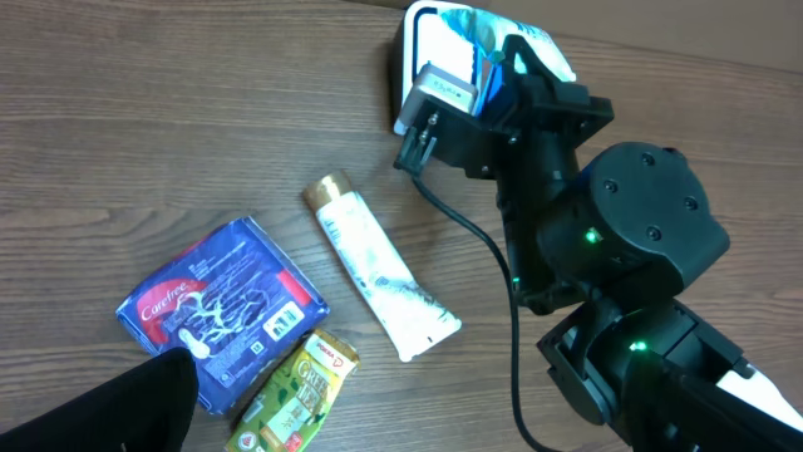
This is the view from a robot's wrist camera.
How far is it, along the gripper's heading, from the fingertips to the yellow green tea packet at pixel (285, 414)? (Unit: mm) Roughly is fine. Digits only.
180

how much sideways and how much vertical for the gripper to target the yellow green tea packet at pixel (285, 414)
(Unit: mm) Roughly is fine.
105 left / 237 down

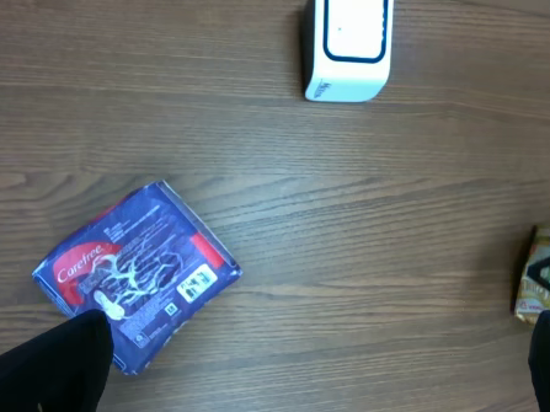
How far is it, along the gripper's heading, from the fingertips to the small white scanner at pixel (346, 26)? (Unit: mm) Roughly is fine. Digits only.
384

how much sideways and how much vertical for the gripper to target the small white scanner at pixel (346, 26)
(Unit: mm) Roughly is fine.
32 right / 44 up

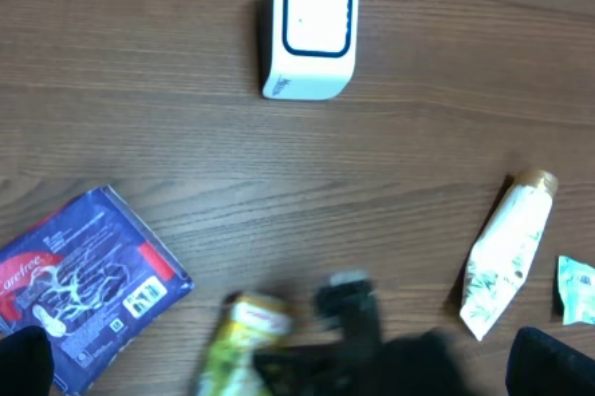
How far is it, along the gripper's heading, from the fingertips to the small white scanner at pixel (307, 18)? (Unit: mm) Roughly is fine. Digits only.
384

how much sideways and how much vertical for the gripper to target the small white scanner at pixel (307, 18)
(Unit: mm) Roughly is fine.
32 right / 44 up

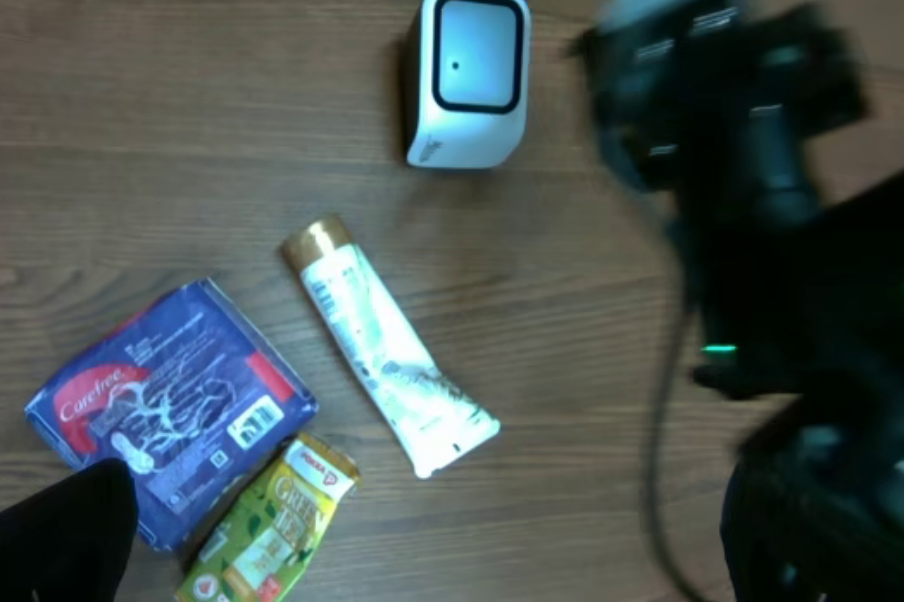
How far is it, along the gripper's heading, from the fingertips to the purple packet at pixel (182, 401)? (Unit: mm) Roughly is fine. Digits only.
212

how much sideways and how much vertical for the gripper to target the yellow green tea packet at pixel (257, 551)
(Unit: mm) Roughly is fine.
105 left / 237 down

